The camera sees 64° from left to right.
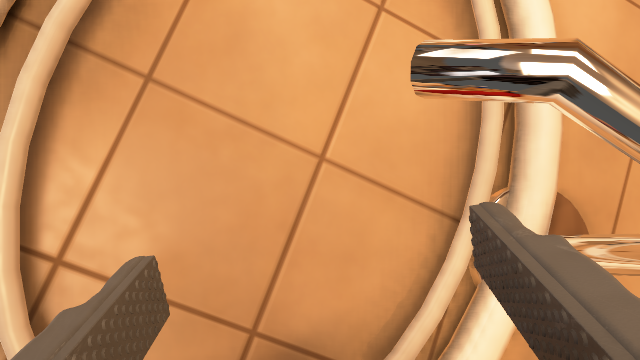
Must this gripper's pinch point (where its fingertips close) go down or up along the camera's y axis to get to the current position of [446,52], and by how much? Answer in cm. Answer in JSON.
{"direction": "up", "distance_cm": 7.4}

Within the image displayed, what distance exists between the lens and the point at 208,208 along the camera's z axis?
1.132ft

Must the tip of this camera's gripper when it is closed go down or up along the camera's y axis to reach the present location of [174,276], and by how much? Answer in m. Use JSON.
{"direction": "down", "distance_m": 0.034}

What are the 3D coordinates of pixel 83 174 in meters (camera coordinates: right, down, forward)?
(-0.149, -0.003, 0.325)

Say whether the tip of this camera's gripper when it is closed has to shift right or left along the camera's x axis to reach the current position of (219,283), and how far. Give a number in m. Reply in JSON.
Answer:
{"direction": "left", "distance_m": 0.065}

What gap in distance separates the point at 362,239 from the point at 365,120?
88 mm

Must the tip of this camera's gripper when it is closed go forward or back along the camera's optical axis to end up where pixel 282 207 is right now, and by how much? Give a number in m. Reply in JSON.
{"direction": "forward", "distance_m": 0.176}

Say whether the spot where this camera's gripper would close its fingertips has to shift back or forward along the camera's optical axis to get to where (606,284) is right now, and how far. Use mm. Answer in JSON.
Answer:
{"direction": "back", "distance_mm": 73}

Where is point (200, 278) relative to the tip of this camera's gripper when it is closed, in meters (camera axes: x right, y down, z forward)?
(-0.077, 0.036, 0.155)

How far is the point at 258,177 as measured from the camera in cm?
35.7

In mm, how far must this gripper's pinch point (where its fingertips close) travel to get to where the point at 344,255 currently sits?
188

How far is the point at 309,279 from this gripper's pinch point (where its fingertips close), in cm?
18.1

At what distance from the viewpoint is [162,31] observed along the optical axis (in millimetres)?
350

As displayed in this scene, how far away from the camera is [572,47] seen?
0.158m

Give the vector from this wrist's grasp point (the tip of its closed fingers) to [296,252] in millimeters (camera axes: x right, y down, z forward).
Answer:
(-15, 22, 176)

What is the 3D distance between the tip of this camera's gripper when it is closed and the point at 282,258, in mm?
176

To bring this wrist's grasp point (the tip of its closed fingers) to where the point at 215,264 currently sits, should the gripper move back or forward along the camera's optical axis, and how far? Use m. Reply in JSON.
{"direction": "forward", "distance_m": 0.159}

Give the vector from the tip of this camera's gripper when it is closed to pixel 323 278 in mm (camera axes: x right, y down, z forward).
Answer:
(4, 40, 179)

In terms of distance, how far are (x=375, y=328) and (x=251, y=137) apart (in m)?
0.162

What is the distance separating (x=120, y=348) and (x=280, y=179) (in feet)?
0.730
